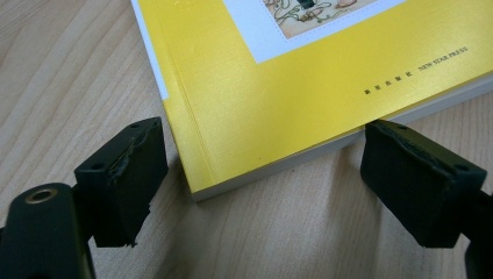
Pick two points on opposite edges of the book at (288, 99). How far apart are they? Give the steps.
Real size ~ 13.2 cm
Edge pixels: (163, 99), (465, 99)
Size in pixels = 465 - 163 = 302 px
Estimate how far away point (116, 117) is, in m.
0.111
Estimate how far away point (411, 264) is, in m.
0.089
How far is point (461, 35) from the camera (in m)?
0.094
